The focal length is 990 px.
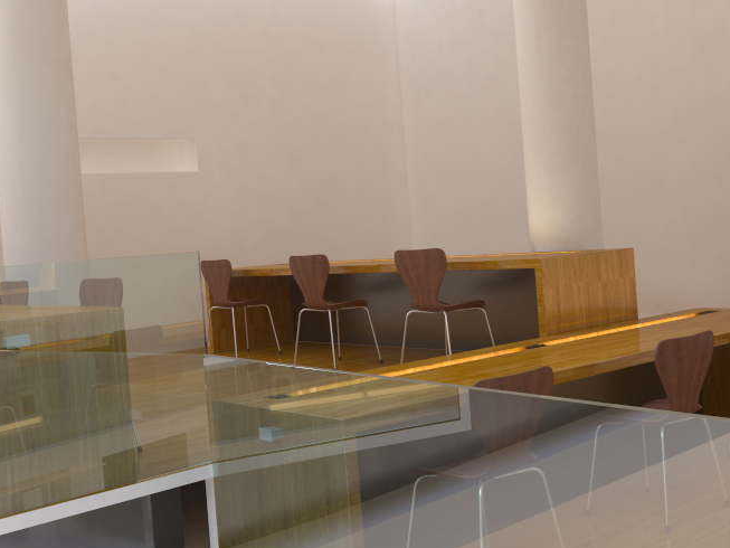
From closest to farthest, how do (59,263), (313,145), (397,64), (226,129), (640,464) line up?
1. (640,464)
2. (59,263)
3. (226,129)
4. (313,145)
5. (397,64)

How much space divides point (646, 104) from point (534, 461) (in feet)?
18.0

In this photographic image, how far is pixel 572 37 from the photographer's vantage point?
18.8ft

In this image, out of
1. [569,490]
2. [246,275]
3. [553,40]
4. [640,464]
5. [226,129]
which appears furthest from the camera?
[226,129]

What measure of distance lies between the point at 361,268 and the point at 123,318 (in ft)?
8.71

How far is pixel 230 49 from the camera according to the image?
315 inches

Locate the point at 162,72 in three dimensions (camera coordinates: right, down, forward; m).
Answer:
(-1.56, -1.56, 7.61)

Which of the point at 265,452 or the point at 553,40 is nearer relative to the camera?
the point at 265,452

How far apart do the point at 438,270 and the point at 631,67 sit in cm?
310

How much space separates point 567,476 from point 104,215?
569 cm

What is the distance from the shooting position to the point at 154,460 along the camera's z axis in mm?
3441

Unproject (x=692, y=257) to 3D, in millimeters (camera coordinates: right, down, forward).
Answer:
(2320, -116, 7045)

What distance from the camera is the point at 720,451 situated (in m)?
1.85

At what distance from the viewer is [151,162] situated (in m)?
7.78

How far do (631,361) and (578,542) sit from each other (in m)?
1.93

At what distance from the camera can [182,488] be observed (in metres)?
4.71

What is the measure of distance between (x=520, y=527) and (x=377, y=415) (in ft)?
1.88

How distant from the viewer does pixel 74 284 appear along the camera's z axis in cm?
324

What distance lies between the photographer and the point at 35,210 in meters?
5.04

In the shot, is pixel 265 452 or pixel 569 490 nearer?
pixel 569 490

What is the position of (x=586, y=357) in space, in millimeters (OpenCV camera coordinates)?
(888, 334, 3991)

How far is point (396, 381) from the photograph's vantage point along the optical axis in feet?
8.70

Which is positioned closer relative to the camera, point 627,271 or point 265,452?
point 265,452
